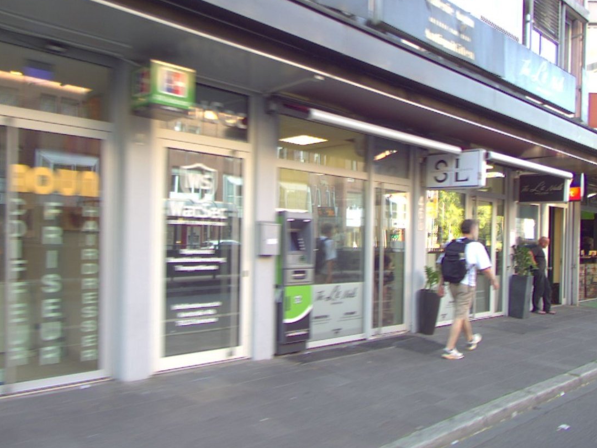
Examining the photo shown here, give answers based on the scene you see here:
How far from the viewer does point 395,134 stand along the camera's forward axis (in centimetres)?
705

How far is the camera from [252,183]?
249 inches

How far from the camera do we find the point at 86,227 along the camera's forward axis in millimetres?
5797

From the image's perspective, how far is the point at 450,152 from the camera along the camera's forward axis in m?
8.53

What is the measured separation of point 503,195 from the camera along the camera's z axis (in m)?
11.3

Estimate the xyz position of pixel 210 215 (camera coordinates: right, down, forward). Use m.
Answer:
(-0.96, -0.09, 5.89)

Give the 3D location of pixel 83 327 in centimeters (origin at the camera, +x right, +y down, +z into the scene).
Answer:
(-238, 111, 585)

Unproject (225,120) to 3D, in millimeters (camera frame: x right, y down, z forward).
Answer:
(-817, -1100, 6047)

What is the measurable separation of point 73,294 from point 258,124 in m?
2.85

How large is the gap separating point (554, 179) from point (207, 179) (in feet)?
24.5

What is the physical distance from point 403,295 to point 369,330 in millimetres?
1164

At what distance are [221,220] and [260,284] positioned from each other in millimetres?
889

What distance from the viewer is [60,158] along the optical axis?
6.24 m

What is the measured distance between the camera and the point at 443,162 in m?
8.59

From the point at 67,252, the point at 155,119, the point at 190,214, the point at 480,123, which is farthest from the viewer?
the point at 480,123

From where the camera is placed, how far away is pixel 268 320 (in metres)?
6.38

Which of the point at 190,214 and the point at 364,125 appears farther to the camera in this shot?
the point at 364,125

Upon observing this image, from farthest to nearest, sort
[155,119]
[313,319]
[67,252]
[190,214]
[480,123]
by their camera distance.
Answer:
1. [480,123]
2. [313,319]
3. [67,252]
4. [190,214]
5. [155,119]

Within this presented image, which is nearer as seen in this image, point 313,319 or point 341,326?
point 313,319

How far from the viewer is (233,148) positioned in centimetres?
612

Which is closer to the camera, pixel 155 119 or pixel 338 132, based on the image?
pixel 155 119

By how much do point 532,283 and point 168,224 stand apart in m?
8.12

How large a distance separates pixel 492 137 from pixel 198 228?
19.0ft
